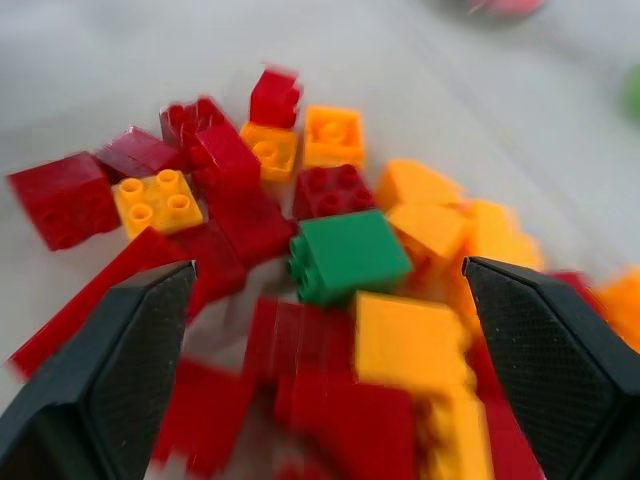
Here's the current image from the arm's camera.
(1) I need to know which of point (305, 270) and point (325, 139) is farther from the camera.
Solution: Point (325, 139)
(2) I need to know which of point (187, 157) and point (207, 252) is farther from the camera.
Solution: Point (187, 157)
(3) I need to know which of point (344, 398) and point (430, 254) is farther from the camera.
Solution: Point (430, 254)
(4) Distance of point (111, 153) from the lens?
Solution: Approx. 177 mm
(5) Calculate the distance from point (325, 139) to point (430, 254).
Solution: Approx. 81 mm
